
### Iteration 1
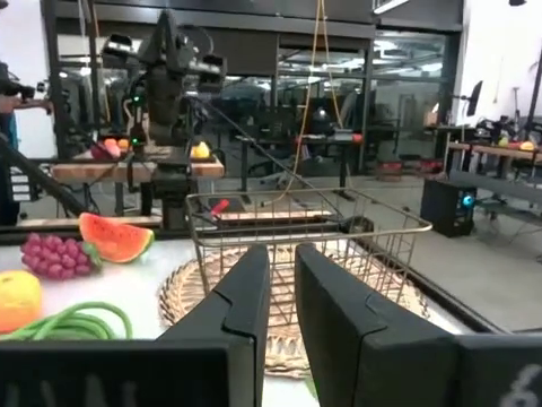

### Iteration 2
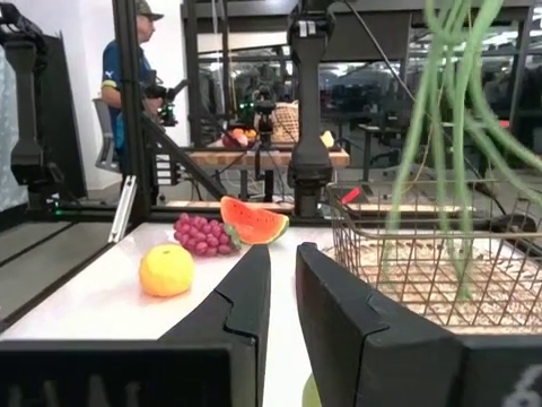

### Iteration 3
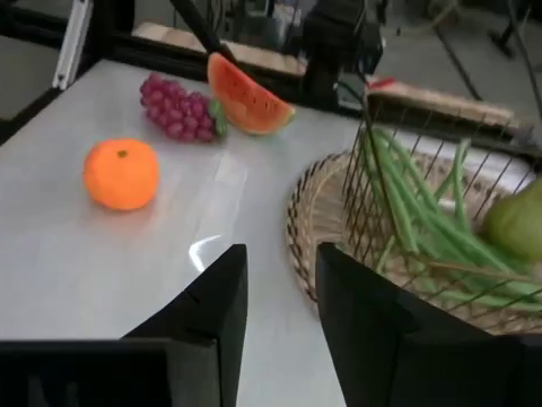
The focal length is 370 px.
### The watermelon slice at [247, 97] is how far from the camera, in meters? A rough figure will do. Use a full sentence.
Along the camera's viewing axis, the watermelon slice at [247, 97] is 0.5m out.

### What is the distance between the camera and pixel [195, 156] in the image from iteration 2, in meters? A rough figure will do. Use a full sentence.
The camera depth at pixel [195, 156] in the image from iteration 2 is 1.9m.

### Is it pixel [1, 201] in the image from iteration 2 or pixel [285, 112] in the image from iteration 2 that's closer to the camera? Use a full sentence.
Between pixel [1, 201] in the image from iteration 2 and pixel [285, 112] in the image from iteration 2, the one closer to the camera is pixel [285, 112] in the image from iteration 2.

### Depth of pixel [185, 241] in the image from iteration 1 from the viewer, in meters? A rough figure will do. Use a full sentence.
Measured from the camera, pixel [185, 241] in the image from iteration 1 is 0.7m away.

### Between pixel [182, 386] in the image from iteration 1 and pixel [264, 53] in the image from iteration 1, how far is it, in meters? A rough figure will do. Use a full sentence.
The segment joining pixel [264, 53] in the image from iteration 1 and pixel [182, 386] in the image from iteration 1 has a length of 5.0m.

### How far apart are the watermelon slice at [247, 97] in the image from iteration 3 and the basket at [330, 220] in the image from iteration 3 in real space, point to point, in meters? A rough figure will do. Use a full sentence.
The 3D distance between the watermelon slice at [247, 97] in the image from iteration 3 and the basket at [330, 220] in the image from iteration 3 comes to 0.2m.

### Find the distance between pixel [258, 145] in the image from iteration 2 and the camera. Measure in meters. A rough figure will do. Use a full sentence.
In camera coordinates, pixel [258, 145] in the image from iteration 2 has a depth of 1.9m.

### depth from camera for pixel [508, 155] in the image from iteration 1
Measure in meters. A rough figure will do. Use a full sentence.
Relative to the camera, pixel [508, 155] in the image from iteration 1 sits at a depth of 3.1m.

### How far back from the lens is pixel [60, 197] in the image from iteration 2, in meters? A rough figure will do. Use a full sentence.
The camera depth at pixel [60, 197] in the image from iteration 2 is 0.8m.

